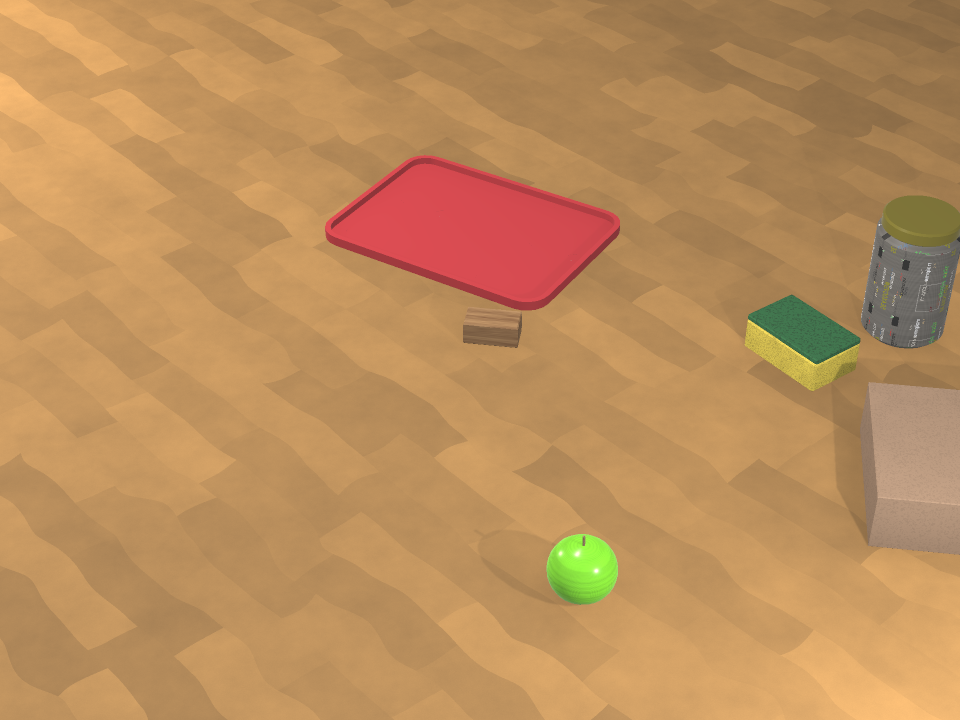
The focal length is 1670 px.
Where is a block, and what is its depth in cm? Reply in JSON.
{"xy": [492, 327], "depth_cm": 172.7}
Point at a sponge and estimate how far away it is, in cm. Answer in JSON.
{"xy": [802, 342], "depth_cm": 168.1}
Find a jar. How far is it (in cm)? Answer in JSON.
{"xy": [912, 271], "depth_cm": 168.1}
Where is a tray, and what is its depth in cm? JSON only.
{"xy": [474, 231], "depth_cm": 191.4}
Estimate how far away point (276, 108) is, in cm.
215.4
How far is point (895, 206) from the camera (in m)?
1.701
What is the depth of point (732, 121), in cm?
213.5
